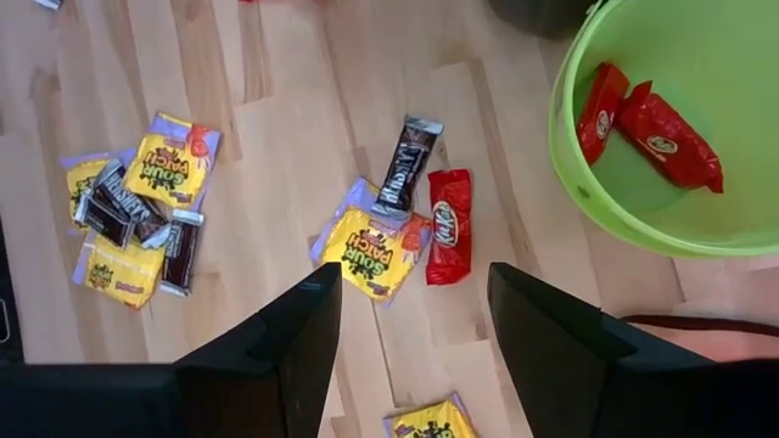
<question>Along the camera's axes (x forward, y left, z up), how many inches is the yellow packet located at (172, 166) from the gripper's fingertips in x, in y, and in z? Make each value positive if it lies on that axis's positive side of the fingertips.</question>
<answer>[9.8, 8.1, 2.6]</answer>
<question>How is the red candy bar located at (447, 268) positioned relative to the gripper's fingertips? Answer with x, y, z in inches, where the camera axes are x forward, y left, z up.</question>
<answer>[7.6, -1.4, -0.8]</answer>
